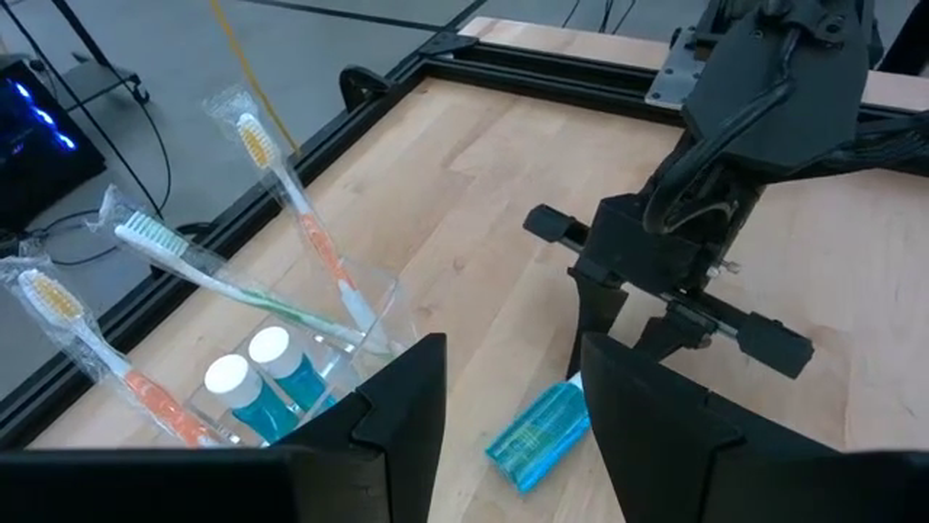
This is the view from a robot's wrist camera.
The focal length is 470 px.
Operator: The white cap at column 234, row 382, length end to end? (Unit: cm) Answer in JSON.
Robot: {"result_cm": 2.9}
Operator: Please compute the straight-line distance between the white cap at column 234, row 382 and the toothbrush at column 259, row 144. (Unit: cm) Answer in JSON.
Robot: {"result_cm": 12.9}
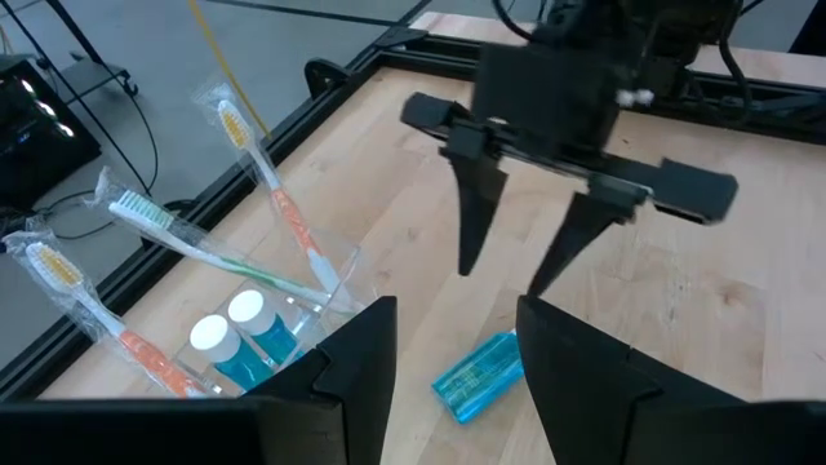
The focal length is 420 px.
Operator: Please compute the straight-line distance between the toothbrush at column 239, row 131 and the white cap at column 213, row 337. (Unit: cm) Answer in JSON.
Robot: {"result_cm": 12.7}
